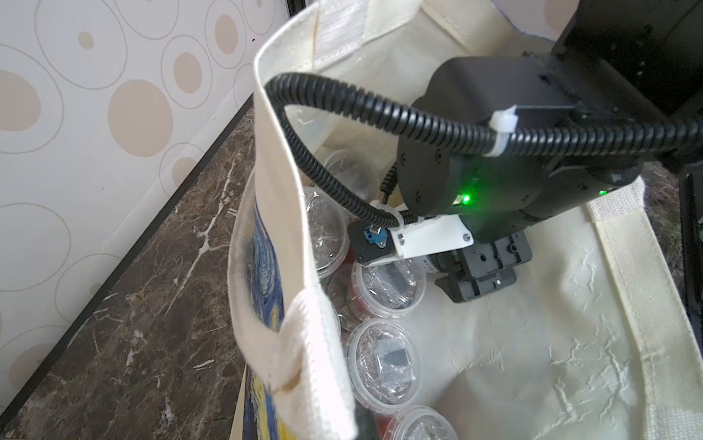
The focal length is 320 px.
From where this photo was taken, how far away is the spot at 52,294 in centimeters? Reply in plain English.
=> Maybe 42.8cm.
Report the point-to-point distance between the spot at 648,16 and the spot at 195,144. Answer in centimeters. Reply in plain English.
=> Close to 61.5cm.
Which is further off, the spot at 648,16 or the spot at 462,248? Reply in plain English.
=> That would be the spot at 462,248.
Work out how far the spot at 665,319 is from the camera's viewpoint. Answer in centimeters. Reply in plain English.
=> The depth is 19.4cm.
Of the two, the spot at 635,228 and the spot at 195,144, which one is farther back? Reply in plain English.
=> I'd go with the spot at 195,144.
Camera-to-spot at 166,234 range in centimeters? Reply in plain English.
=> Maybe 49.5cm.
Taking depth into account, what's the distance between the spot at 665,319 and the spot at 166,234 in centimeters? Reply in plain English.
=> Around 56.5cm, point to point.
